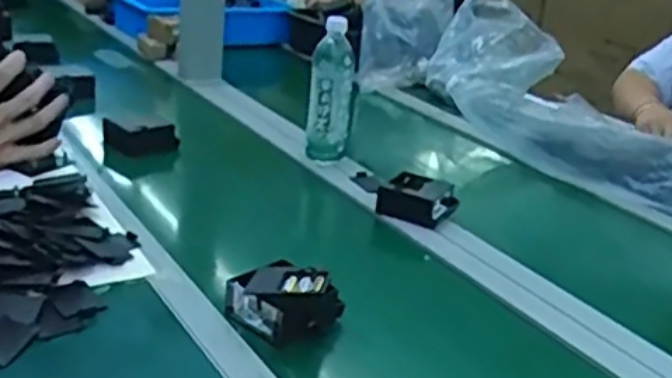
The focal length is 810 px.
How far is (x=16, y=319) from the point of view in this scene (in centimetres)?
77.4

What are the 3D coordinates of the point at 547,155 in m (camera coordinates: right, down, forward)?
(0.382, -0.061, 1.459)

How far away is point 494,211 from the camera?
148.8 centimetres

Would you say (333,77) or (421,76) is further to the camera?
(421,76)

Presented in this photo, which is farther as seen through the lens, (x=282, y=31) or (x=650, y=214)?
(x=282, y=31)

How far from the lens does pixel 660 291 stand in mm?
1497

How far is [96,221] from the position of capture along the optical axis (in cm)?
97.9

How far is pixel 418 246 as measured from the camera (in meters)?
1.112

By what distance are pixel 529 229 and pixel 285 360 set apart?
2.664 feet

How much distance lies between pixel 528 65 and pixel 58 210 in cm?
119.5

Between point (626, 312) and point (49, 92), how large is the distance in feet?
3.747

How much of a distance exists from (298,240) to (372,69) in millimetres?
694

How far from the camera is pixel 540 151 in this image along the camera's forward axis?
57.73 inches

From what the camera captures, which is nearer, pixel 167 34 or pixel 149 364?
pixel 149 364

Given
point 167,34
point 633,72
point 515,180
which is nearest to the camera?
point 515,180

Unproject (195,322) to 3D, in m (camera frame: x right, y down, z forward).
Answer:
(-0.140, 0.133, 0.810)

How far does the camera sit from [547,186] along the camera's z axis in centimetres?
141.2

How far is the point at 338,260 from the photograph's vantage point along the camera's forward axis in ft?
3.837

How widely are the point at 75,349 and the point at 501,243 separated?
3.135 feet

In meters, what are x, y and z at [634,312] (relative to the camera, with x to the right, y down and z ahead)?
(0.569, 0.235, 1.533)

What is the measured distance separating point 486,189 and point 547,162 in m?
0.120

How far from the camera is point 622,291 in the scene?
59.69 inches

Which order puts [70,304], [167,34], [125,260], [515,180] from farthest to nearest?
1. [167,34]
2. [515,180]
3. [125,260]
4. [70,304]
